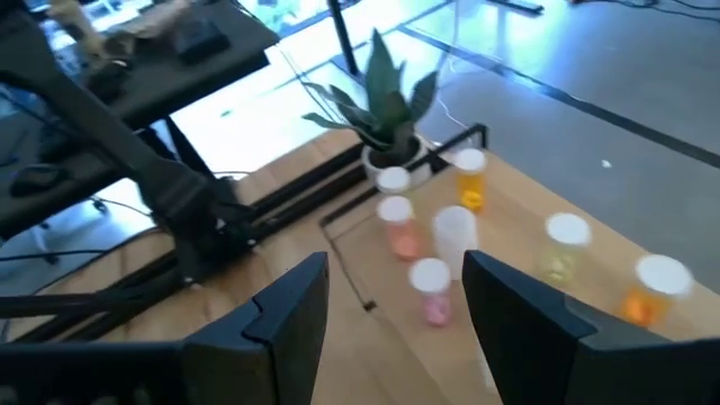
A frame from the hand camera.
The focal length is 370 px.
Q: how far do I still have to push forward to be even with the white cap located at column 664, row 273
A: 8.8cm.
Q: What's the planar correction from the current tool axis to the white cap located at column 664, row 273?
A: Right by 16.4cm; down by 5.7cm.
